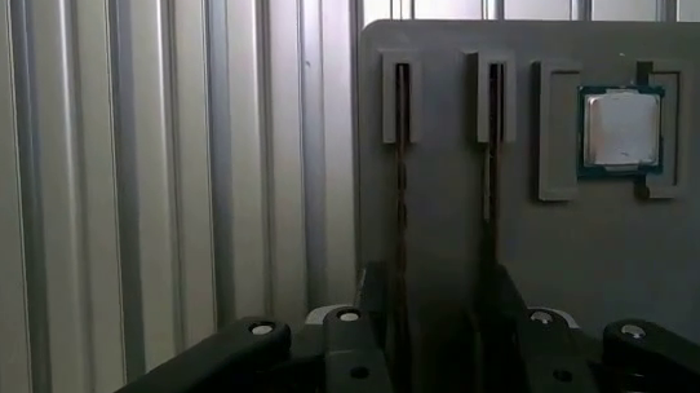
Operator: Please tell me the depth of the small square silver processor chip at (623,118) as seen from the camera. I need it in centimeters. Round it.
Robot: 21 cm
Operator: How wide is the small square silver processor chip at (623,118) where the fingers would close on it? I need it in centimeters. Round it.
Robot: 3 cm
